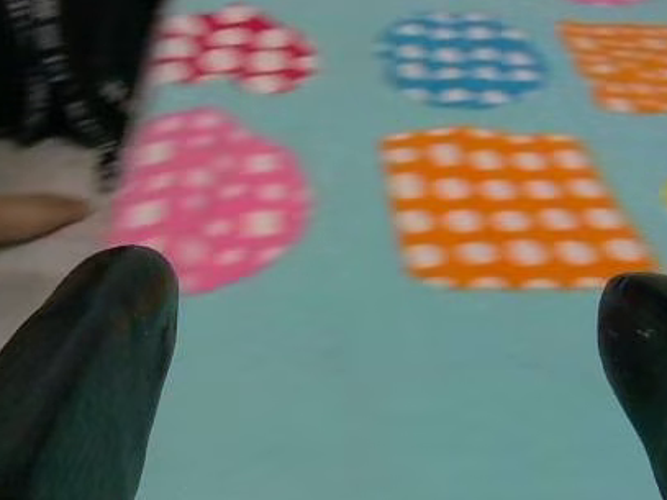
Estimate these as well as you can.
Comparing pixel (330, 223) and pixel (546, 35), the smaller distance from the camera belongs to pixel (330, 223).
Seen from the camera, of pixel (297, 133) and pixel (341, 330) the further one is pixel (297, 133).
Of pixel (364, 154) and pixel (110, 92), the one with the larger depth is pixel (110, 92).
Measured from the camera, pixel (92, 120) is 1016 mm away.
